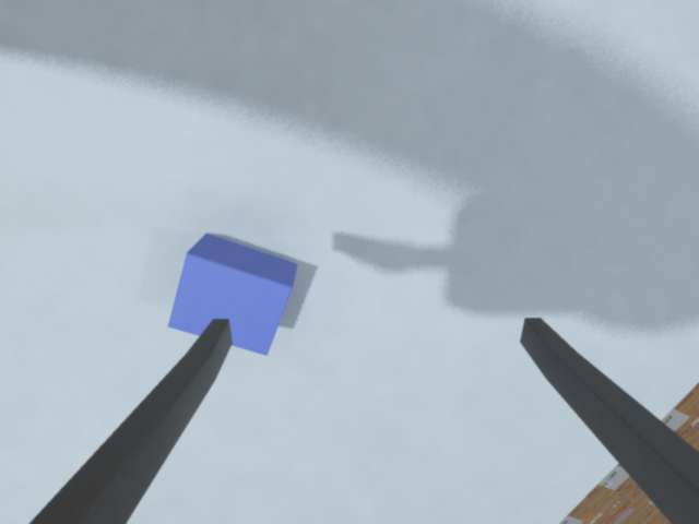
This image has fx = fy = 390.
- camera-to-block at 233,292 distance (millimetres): 199
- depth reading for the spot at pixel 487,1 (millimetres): 184
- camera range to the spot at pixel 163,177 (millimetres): 208
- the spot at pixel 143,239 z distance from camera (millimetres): 220
